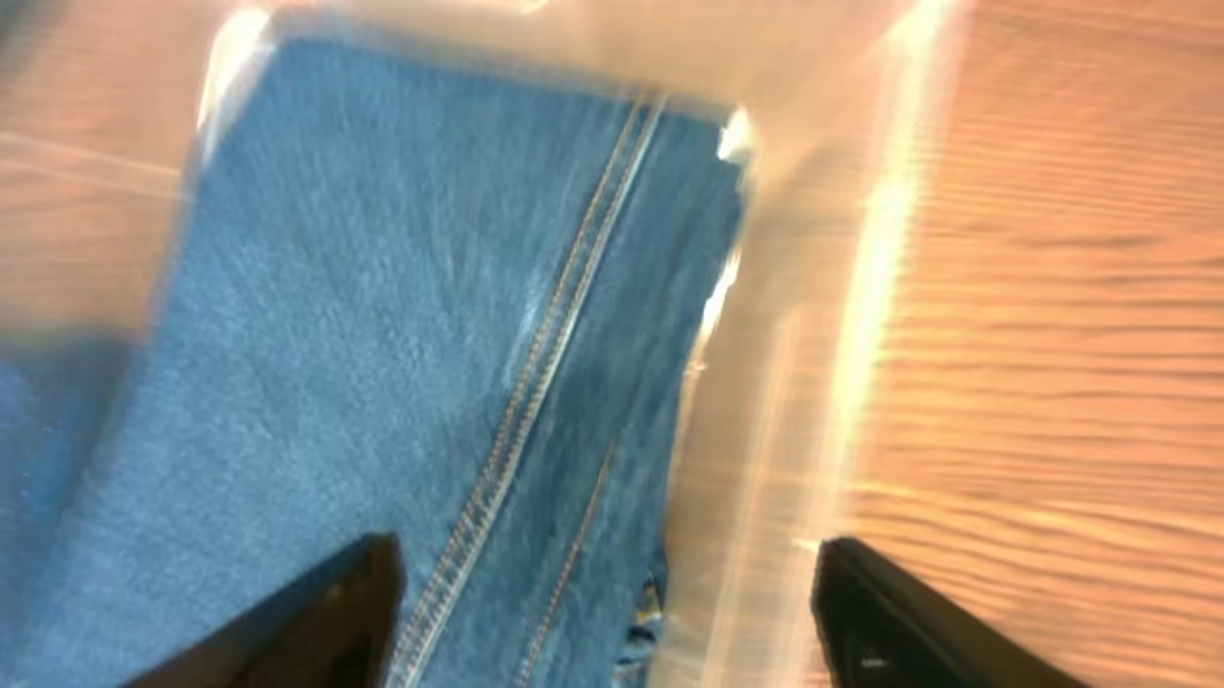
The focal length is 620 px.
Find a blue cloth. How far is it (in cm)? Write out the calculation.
Location: (461, 228)
Endpoints: (150, 348), (666, 476)
Size in pixels = sqrt((666 - 150)^2 + (476 - 348)^2) = 532 px
True size: about 17.2 cm
Depth = focal length * true size / size in pixels = 620 * 17.2 / 532 = 20.0 cm
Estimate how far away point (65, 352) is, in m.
0.272
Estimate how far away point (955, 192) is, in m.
0.268
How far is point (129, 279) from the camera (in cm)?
28.3
